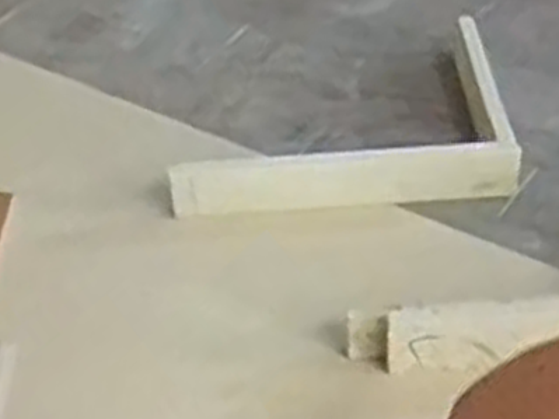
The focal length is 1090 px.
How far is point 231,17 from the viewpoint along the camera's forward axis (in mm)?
1224

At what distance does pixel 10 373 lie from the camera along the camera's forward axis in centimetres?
82.7

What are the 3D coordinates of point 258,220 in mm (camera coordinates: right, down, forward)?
(-18, 10, 928)

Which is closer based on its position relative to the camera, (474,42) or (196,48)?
(474,42)

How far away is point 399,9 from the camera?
1225mm

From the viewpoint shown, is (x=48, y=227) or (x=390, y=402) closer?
(x=390, y=402)

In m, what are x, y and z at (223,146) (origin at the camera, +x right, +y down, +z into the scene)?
(-0.051, -0.057, 0.999)

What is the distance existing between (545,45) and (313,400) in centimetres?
51.2

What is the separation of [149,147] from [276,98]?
148 mm

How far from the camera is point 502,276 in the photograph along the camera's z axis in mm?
926

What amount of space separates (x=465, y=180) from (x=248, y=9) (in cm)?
40.8

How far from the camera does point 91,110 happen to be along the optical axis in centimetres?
105.7

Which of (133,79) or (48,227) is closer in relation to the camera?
(48,227)

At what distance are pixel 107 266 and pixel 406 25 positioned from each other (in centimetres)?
48.9

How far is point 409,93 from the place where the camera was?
1.126 m

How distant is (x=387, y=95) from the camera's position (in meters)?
1.111

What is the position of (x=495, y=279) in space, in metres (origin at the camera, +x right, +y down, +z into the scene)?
(0.186, 0.060, 0.928)

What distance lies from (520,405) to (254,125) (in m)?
0.680

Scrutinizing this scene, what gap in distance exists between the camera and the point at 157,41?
1183mm

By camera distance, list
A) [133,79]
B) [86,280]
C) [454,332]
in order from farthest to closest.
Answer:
1. [133,79]
2. [86,280]
3. [454,332]

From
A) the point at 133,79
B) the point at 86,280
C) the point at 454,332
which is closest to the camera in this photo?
the point at 454,332

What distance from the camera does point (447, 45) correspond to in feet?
3.981

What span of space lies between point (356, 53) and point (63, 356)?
486 millimetres
